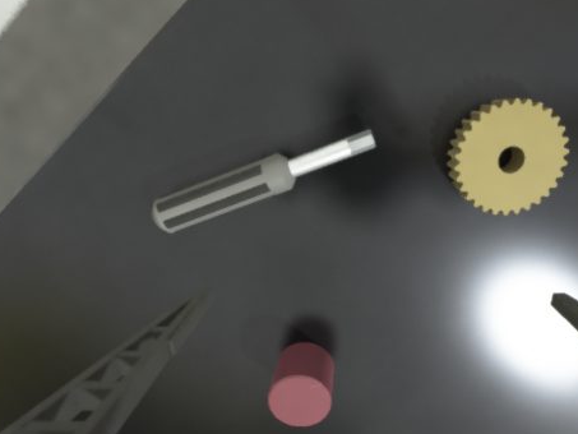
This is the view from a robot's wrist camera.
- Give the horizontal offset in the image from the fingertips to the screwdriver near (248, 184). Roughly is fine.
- left by 5 cm
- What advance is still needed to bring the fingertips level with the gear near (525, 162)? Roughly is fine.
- 5 cm
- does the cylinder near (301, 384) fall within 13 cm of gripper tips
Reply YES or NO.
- YES
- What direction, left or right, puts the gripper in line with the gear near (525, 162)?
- right
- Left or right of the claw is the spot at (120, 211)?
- left
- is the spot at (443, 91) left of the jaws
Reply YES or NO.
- NO
